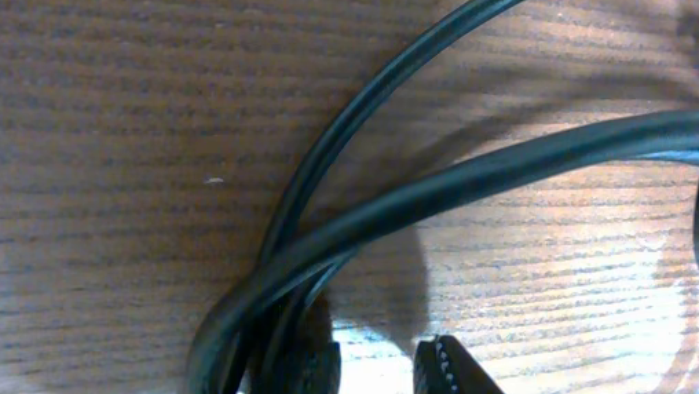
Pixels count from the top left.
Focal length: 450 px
is the surface at [417, 237] nearer to camera compared to the surface at [201, 44]
nope
I need to know which of the surface at [48, 132] and the surface at [694, 302] is farther from the camera.
the surface at [694, 302]
How far does the camera sit from the surface at [491, 33]?
9.1 cm
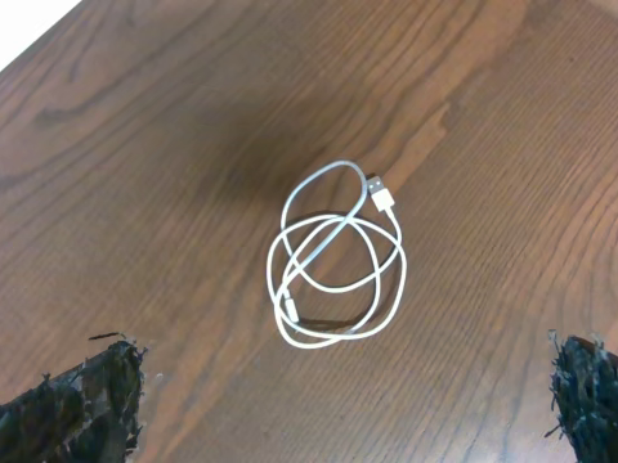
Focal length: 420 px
I need to know which of the surface at [223, 179] and the surface at [540, 250] is farther from the camera.
the surface at [223, 179]
How far does the camera sit from the surface at [568, 80]?
32.8 cm
